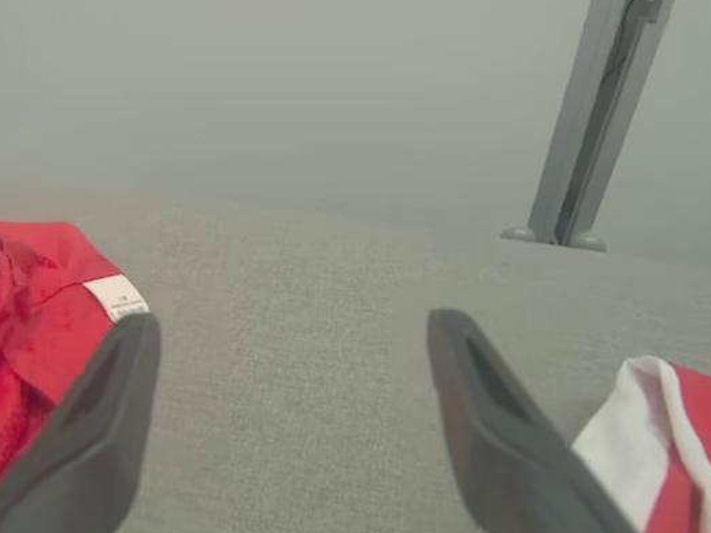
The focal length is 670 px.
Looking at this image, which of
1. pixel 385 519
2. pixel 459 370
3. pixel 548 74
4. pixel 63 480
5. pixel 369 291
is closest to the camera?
pixel 63 480

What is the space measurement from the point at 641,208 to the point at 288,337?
55.1cm

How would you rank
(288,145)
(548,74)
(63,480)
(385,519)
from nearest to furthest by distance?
(63,480), (385,519), (548,74), (288,145)

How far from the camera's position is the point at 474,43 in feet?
2.245

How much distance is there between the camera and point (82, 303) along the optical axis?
0.316m

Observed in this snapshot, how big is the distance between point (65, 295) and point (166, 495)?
0.389ft

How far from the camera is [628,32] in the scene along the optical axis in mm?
674

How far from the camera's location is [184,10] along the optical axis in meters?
0.703

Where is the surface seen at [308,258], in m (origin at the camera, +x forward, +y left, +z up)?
(0.424, 0.030, 0.004)

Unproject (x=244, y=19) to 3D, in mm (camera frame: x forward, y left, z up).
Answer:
(700, 116, 256)

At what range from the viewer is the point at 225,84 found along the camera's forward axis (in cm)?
73.7

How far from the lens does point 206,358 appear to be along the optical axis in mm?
323

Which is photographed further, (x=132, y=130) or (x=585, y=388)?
(x=132, y=130)

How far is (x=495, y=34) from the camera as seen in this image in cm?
67.8

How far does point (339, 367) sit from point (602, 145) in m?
0.514

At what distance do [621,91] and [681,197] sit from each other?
0.140 metres

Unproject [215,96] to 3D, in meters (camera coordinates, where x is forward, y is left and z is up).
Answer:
(0.746, 0.156, 0.188)

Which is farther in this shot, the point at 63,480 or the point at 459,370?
the point at 459,370

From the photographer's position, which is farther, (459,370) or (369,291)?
(369,291)

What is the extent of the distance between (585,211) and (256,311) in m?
0.522

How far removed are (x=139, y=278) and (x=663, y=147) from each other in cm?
57.7

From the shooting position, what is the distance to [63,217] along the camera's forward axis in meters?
0.448

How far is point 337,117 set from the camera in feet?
2.431
